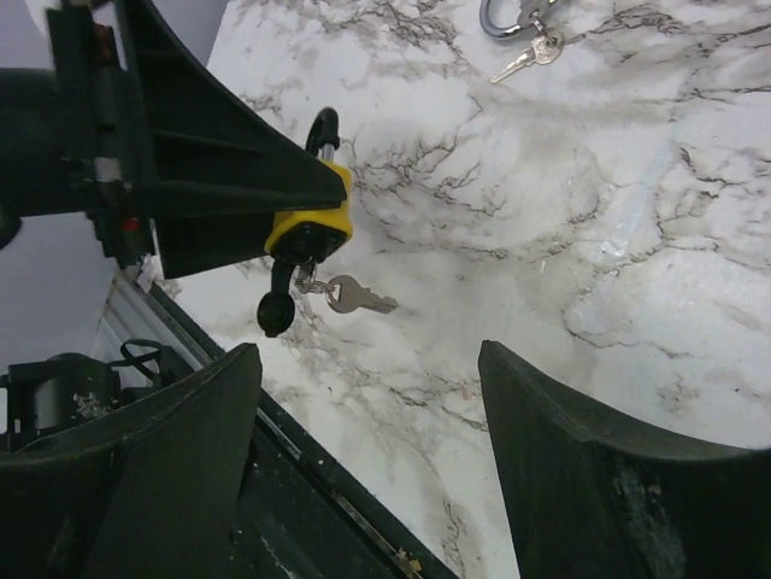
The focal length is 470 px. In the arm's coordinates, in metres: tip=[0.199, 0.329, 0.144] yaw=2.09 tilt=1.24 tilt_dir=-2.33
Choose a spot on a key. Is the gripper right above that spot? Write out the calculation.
Key: pixel (545, 48)
Where the gripper would land: (538, 378)
Offset right in the image ≈ 0.026 m
Offset up in the image ≈ 0.182 m
Image right, in the arm's axes = (cos(yaw), sin(yaw)) = (cos(2.09), sin(2.09)) = (-0.496, 0.868)
Image up, in the arm's axes = (-sin(yaw), cos(yaw)) = (-0.868, -0.496)
Move = offset right · image right + offset up · image up = 0.026 · (-0.496, 0.868) + 0.182 · (-0.868, -0.496) = (-0.171, -0.068) m
Goal = tip + move = (0.199, 0.329) + (-0.171, -0.068) = (0.028, 0.261) m
Distance to move = √((-0.171)² + (-0.068)²) = 0.184 m
Lined up (within 0.02 m)? 0.184 ≥ 0.02, so no
